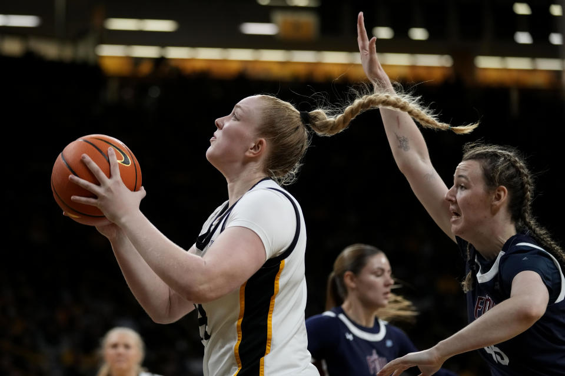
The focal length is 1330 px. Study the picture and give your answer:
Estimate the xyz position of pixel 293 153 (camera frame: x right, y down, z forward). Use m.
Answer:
(0.04, -0.13, 4.83)

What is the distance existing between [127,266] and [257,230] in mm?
913

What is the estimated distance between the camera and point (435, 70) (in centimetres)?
3428

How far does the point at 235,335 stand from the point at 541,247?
4.10 ft

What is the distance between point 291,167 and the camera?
4902 millimetres

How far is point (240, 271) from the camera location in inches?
147

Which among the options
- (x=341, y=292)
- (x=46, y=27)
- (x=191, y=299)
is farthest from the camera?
(x=46, y=27)

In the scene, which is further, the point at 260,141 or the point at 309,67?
the point at 309,67

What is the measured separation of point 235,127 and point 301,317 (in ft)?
2.36

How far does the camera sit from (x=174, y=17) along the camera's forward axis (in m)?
31.8

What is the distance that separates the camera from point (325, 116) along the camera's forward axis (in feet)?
16.4

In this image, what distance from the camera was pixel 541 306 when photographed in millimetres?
4086

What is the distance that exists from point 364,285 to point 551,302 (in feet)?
14.3

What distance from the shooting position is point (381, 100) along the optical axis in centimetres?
508

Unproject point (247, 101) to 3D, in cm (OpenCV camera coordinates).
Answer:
(-12, -31, 469)

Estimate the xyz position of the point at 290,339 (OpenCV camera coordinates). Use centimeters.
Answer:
(2, 48, 418)

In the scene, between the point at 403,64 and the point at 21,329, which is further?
the point at 403,64

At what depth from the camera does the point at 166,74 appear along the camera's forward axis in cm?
2867

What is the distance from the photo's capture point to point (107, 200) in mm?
3803

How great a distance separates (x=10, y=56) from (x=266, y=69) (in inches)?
319

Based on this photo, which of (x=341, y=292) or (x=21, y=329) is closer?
(x=341, y=292)

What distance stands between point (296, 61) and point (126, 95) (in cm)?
610

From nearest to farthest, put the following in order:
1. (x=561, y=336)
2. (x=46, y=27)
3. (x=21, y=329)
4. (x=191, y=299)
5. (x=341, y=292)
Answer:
1. (x=191, y=299)
2. (x=561, y=336)
3. (x=341, y=292)
4. (x=21, y=329)
5. (x=46, y=27)
